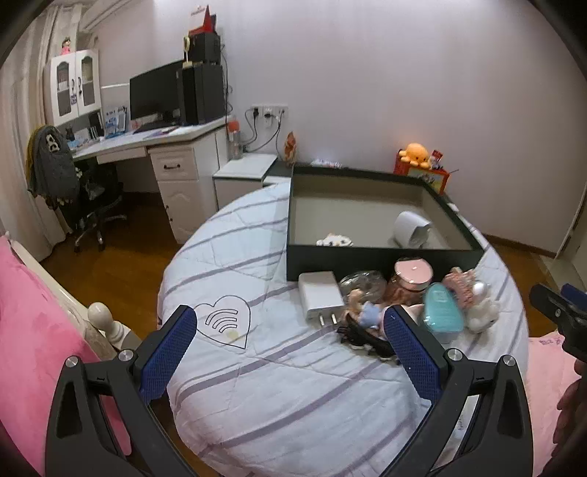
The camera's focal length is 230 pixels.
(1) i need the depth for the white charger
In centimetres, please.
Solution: 22.4
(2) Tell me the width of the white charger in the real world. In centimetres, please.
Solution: 4.1
